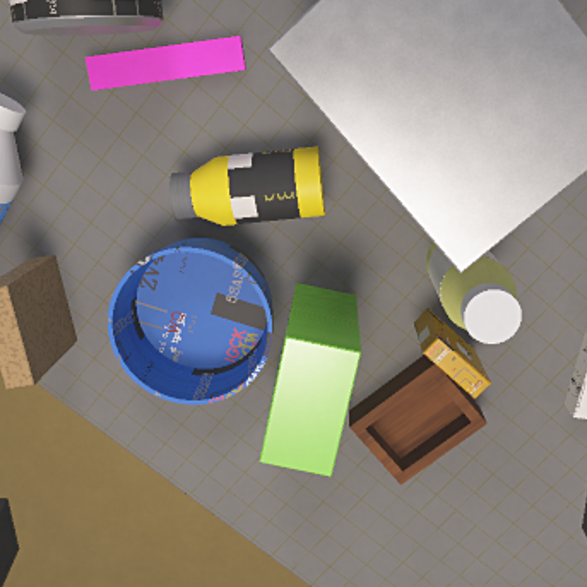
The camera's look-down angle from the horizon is 73 deg.
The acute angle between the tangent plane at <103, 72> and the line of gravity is 90 deg.
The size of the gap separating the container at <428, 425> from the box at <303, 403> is 1.6 cm.
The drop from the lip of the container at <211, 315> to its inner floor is 4.5 cm.
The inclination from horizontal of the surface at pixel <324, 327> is 90 deg.
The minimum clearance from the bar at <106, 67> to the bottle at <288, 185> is 5.3 cm.
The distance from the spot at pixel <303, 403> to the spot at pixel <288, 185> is 13.2 cm.
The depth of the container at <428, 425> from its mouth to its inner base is 1.9 cm.
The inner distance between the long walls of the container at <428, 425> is 4.2 cm.
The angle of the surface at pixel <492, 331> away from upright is 90 deg.
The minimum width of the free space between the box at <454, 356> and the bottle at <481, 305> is 1.7 cm.
